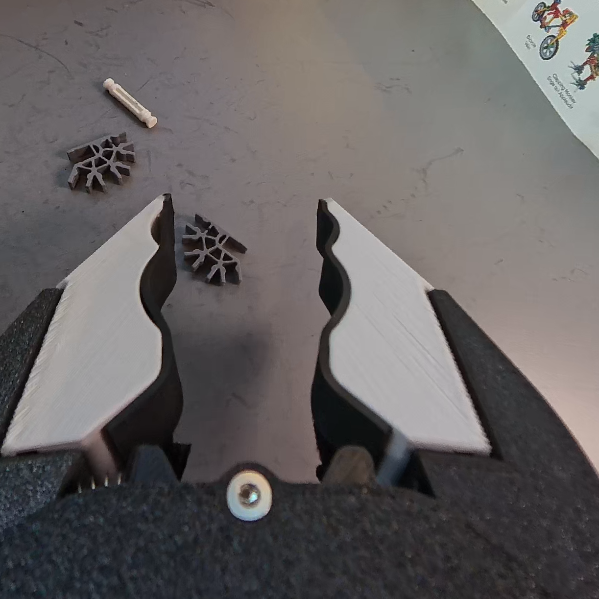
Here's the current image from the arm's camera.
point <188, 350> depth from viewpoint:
0.159 m
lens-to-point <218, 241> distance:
0.173 m
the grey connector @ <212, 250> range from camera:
0.169 m
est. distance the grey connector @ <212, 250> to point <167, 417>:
0.105 m
